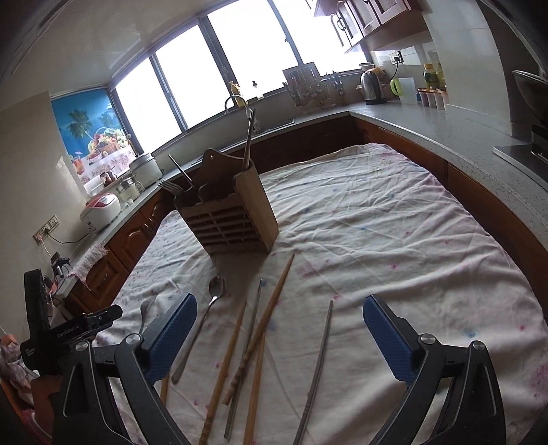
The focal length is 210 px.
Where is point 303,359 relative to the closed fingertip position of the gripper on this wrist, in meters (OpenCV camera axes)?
(0.025, 0.093, 0.061)

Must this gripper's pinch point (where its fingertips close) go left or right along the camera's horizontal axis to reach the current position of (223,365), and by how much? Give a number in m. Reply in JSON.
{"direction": "left", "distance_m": 0.065}

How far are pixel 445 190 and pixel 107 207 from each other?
1.687 meters

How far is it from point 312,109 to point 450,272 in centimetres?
161.9

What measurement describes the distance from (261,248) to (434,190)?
34.0 centimetres

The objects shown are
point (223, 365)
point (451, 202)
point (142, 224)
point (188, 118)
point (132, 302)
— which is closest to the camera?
point (223, 365)

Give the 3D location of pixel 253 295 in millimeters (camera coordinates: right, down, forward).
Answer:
(-35, 86, 290)

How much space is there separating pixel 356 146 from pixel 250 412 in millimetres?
644

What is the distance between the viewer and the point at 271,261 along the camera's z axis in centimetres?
33.6

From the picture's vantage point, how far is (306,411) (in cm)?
14.3

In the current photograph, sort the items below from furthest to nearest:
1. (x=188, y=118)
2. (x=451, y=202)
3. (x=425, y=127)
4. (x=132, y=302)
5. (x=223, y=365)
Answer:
(x=188, y=118) > (x=425, y=127) > (x=132, y=302) > (x=451, y=202) > (x=223, y=365)

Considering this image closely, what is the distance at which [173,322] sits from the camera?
83 mm

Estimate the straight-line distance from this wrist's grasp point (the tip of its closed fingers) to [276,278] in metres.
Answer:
0.176

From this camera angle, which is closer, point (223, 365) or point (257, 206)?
point (223, 365)

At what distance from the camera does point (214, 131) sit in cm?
174.1

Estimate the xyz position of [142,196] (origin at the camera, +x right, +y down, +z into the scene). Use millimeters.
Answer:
(-1040, -293, 1357)

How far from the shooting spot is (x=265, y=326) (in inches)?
9.50

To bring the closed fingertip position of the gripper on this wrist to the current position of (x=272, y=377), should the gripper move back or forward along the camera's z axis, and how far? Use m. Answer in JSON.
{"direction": "forward", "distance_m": 0.055}

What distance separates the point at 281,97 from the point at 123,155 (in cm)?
178.9

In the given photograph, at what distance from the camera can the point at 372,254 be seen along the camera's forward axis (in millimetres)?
260

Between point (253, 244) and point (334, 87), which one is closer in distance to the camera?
point (253, 244)

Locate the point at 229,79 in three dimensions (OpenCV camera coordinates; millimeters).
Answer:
(-466, -1473, 1563)

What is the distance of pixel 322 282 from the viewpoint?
0.265 m

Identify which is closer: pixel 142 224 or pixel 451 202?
pixel 451 202

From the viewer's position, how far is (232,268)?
1.168 feet

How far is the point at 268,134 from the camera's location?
1.206 m

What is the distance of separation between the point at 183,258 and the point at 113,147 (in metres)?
2.196
